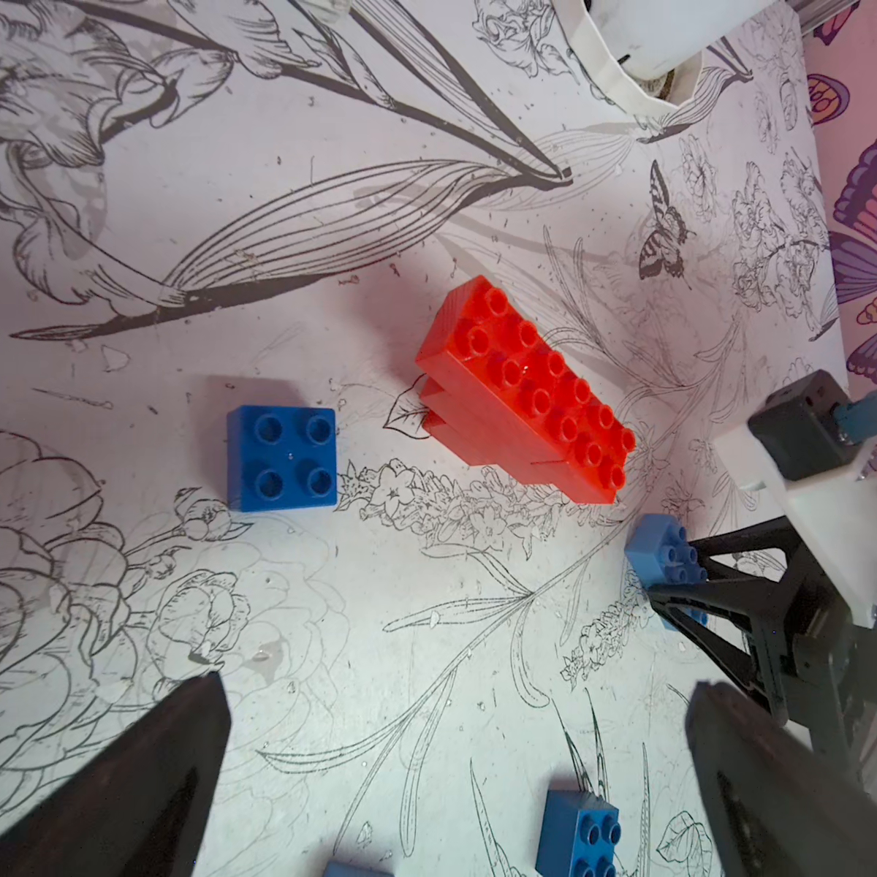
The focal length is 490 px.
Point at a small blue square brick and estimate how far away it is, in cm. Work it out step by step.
Location: (661, 555)
Edge pixels: (633, 568), (687, 541)
Size in the image = sqrt((687 - 633)**2 + (568 - 541)**2) = 60 px
Real size ~ 3.6 cm
Depth = focal length * real size / size in the image = 490 * 3.6 / 60 = 29.4 cm
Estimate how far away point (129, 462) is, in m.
0.151
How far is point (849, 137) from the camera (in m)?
0.588
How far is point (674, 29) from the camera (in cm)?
29.9
